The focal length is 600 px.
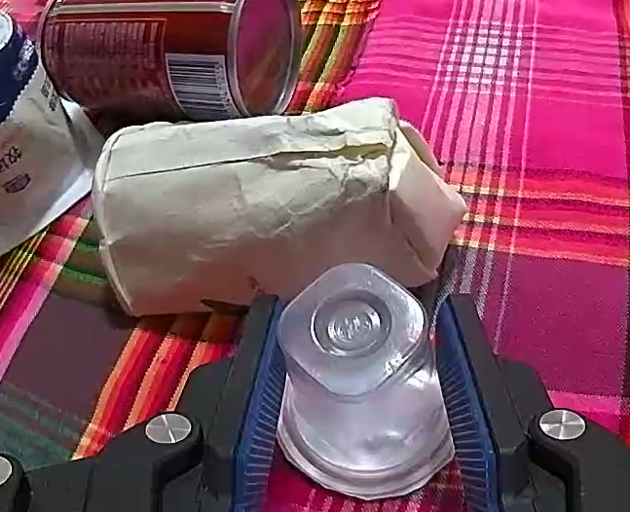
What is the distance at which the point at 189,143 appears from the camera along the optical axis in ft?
0.477

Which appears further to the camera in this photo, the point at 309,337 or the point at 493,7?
the point at 493,7

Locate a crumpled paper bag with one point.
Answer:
(270,201)

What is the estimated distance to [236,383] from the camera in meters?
0.094

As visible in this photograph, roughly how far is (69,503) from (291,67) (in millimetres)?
165

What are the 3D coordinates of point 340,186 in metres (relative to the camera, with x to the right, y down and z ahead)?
(0.005, -0.015, 0.126)

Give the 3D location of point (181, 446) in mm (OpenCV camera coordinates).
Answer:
(-18, 27, 79)

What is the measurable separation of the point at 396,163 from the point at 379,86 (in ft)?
0.256

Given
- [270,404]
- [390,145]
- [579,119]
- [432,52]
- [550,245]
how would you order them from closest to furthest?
[270,404] → [390,145] → [550,245] → [579,119] → [432,52]

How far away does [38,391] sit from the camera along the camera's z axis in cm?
15.5

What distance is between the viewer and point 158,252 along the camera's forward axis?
14.8cm

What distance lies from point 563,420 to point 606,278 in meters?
0.075

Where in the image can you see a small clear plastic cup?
[357,377]

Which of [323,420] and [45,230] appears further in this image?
[45,230]

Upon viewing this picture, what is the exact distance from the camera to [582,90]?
181 millimetres

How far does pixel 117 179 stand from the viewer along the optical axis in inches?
5.95

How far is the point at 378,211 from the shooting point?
0.128 m

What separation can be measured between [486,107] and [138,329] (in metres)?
0.125

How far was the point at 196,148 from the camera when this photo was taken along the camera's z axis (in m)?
0.144

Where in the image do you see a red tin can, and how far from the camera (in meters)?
(172, 45), 0.167 meters
